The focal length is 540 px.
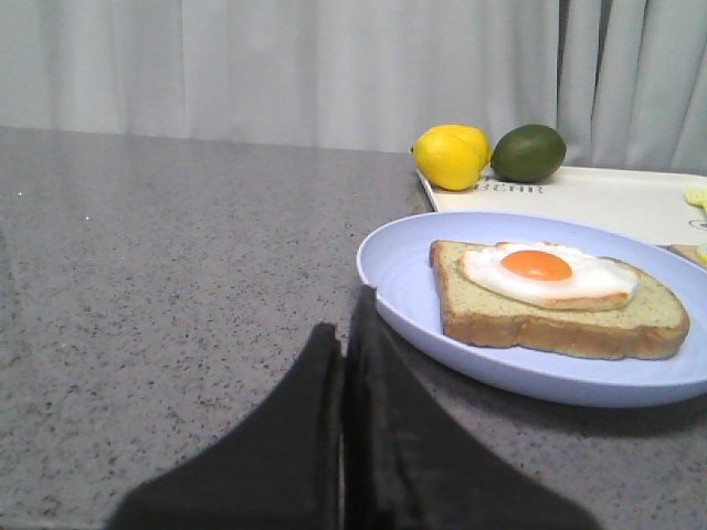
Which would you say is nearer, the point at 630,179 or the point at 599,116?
the point at 630,179

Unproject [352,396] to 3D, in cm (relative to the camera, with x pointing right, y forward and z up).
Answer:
(0.0, 10.7, -3.1)

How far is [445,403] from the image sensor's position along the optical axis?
0.846 ft

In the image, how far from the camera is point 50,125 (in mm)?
759

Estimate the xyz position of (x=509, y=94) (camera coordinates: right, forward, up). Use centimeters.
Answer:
(21.5, 75.4, 20.2)

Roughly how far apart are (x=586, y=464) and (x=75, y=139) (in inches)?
28.03

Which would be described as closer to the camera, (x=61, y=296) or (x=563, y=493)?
(x=563, y=493)

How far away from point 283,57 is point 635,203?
1.541 ft

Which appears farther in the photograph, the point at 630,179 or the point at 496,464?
the point at 630,179

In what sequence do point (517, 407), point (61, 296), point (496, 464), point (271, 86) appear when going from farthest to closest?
1. point (271, 86)
2. point (61, 296)
3. point (517, 407)
4. point (496, 464)

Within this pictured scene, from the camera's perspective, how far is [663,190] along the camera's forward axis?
2.148ft

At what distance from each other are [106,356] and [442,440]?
0.246m

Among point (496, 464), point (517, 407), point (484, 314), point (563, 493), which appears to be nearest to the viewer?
point (496, 464)

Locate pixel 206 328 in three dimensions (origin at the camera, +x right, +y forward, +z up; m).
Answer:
(-0.084, 0.306, -0.050)

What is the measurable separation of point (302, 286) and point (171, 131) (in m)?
0.489

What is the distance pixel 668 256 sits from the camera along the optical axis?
371 millimetres

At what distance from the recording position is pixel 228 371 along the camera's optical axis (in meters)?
0.270

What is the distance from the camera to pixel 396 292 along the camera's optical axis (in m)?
0.347

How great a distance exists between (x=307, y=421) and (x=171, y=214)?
43.3cm

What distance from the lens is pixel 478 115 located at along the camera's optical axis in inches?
30.20

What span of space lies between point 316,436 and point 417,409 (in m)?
0.018

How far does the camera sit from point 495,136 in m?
0.778

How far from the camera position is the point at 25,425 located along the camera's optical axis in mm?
228
